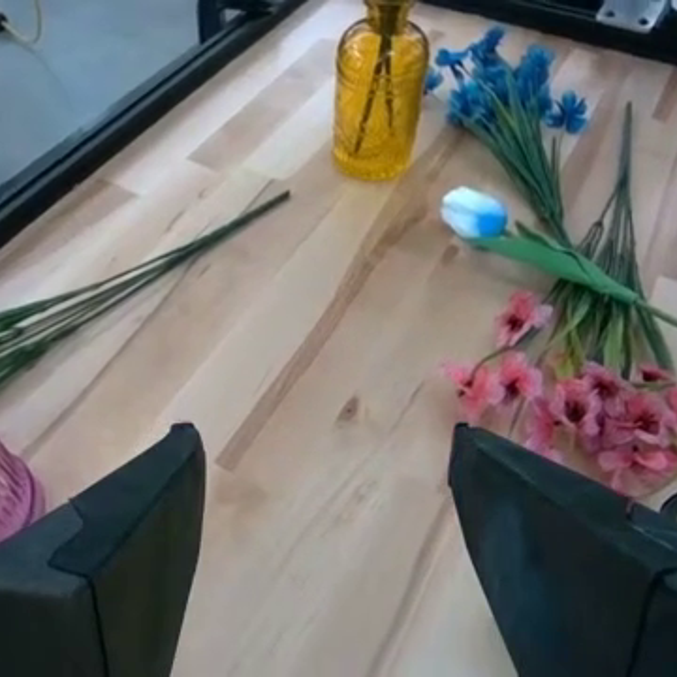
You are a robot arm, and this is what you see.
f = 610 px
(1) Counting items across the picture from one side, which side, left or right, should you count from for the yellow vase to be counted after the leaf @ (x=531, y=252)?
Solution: Right
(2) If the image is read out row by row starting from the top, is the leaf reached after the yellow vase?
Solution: Yes
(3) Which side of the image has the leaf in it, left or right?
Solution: Right
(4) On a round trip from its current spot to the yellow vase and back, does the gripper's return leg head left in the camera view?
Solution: Yes
